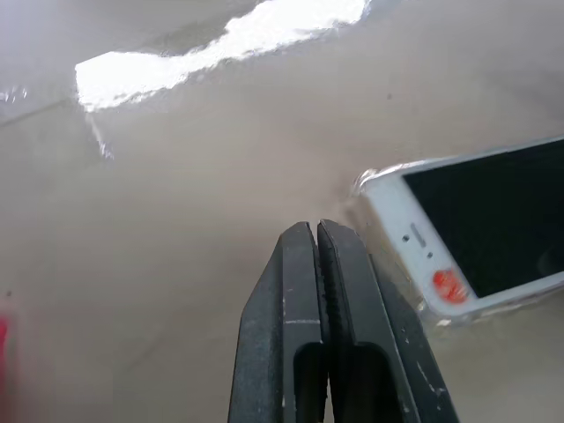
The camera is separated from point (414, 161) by 5.9 inches.
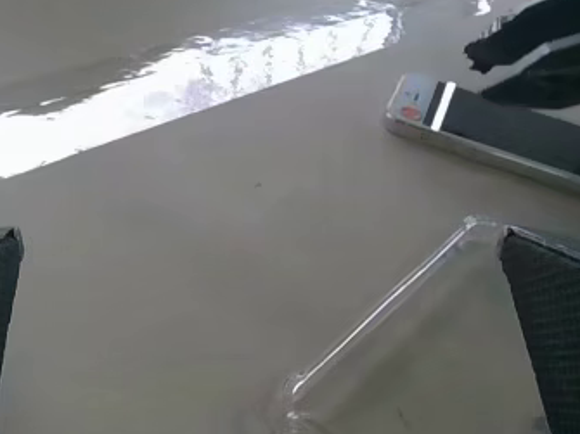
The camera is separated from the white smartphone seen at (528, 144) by 12.1 inches.
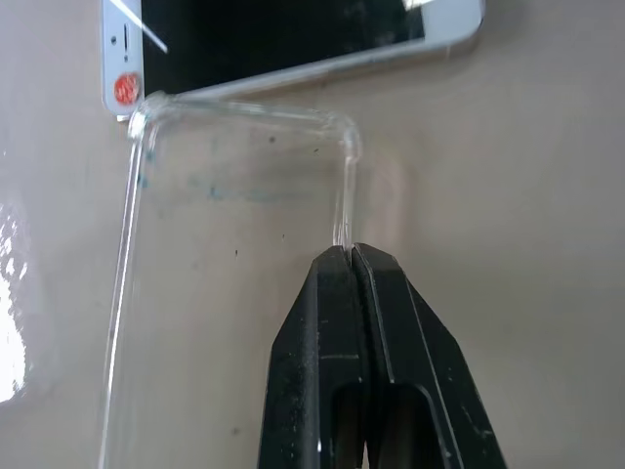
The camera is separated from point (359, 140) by 4.3 inches.
